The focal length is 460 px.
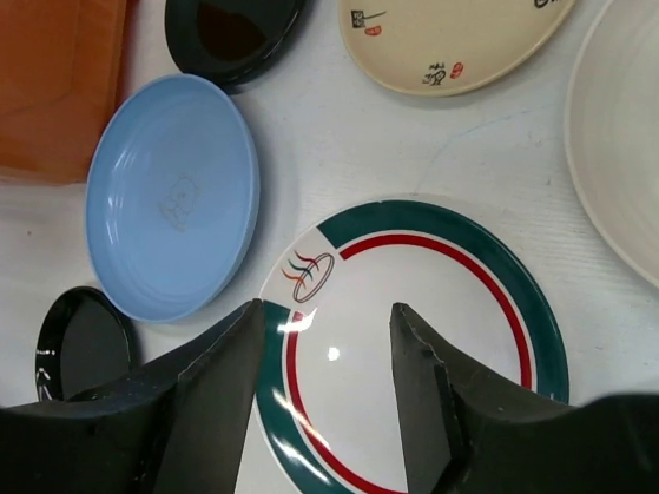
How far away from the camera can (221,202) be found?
0.367 m

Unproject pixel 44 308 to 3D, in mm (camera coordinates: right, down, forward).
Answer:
(-306, 66, 500)

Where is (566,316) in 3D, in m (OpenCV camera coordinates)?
(0.124, 0.036, 0.236)

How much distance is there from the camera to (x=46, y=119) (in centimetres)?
37.5

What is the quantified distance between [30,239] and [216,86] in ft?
1.081

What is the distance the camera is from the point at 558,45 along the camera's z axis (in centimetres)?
24.9

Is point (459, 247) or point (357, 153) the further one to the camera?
point (357, 153)

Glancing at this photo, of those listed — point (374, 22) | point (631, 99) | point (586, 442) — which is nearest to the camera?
point (586, 442)

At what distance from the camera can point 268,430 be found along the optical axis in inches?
12.00

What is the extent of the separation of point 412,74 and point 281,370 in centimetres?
21.0

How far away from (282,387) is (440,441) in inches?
9.98

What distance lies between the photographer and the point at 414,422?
9.8cm

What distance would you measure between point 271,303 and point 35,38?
0.278 m

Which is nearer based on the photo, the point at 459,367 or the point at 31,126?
the point at 459,367

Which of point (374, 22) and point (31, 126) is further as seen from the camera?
point (31, 126)

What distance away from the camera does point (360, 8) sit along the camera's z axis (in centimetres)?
30.8

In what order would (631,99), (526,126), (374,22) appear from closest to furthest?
(631,99)
(526,126)
(374,22)

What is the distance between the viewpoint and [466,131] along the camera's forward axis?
0.895ft

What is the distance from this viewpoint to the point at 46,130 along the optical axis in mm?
376

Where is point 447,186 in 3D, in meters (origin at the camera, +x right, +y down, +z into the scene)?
(0.071, -0.036, 0.276)

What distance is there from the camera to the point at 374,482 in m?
0.274

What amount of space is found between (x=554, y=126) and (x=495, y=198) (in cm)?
4.9

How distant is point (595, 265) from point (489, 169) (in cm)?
7.8
